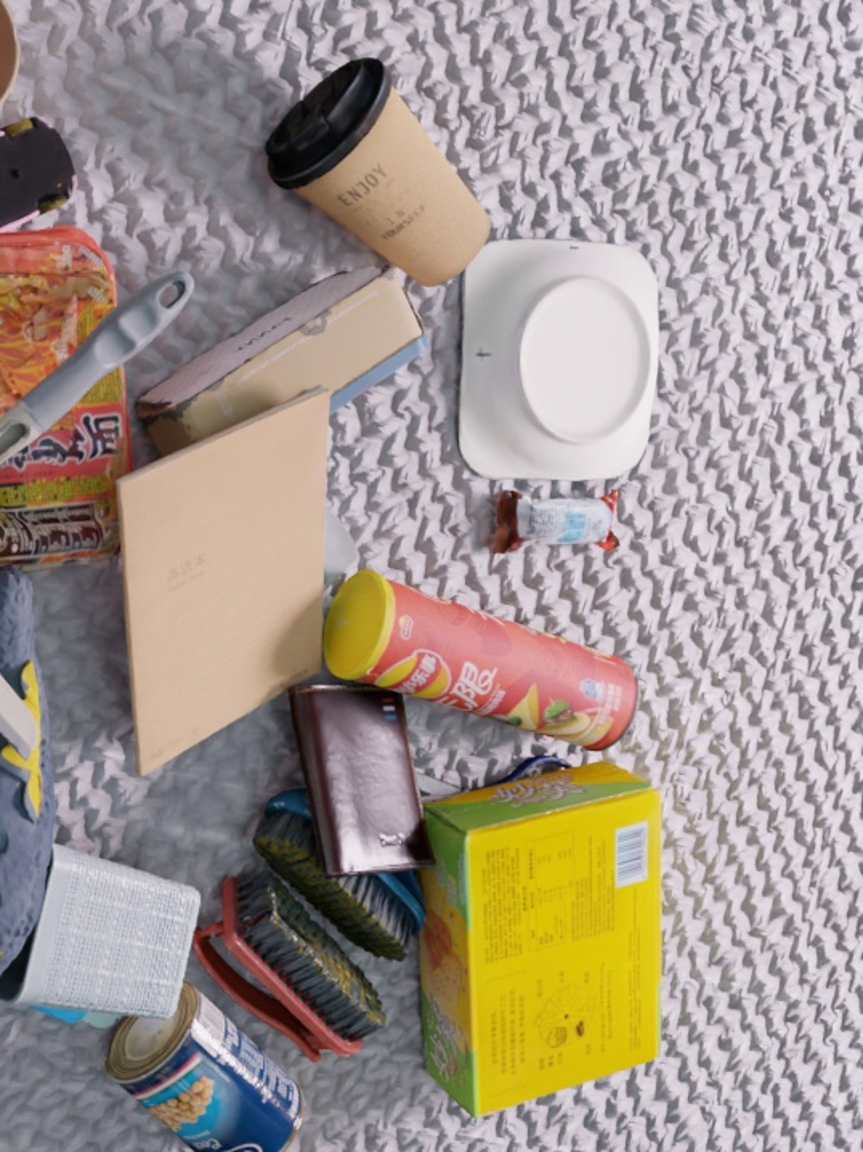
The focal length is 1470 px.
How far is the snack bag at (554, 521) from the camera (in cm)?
101.4
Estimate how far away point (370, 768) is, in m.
0.930
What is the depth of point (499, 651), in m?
0.940
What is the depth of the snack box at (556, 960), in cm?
100.9
